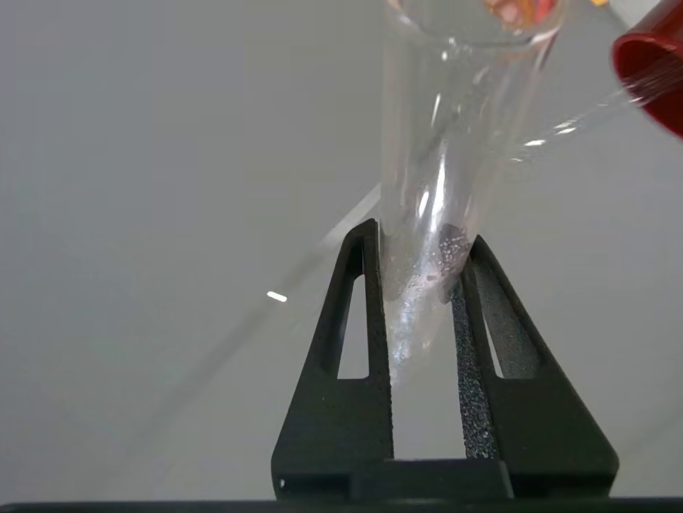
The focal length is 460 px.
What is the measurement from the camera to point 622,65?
0.246 m

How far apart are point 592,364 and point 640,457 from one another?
0.144 m

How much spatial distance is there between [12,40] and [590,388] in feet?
2.220

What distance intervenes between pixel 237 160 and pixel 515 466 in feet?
1.398

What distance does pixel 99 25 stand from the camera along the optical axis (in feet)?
1.398

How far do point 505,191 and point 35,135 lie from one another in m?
0.460

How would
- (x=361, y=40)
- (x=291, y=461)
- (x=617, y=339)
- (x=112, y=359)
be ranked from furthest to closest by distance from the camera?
(x=112, y=359), (x=617, y=339), (x=361, y=40), (x=291, y=461)

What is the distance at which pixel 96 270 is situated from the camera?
0.502 metres

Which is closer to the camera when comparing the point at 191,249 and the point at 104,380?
the point at 191,249

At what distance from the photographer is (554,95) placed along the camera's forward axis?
0.409 meters

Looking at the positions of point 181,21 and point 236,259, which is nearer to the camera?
point 181,21

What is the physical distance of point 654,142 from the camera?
41.4 centimetres

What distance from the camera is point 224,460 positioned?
1.833 ft

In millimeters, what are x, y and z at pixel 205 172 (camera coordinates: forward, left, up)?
(459, 131, 83)

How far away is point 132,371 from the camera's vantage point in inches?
21.06

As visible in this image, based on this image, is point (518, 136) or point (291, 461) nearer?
point (291, 461)

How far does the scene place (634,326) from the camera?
46.9cm

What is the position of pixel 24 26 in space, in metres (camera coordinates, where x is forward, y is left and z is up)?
(0.433, 0.285, 0.208)

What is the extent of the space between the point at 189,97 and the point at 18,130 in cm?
17.3

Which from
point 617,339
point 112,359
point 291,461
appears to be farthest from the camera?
point 112,359

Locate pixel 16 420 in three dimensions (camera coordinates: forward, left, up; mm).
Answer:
(564, 379, -192)

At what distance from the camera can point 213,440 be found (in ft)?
1.813

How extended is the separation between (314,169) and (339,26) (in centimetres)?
13.0
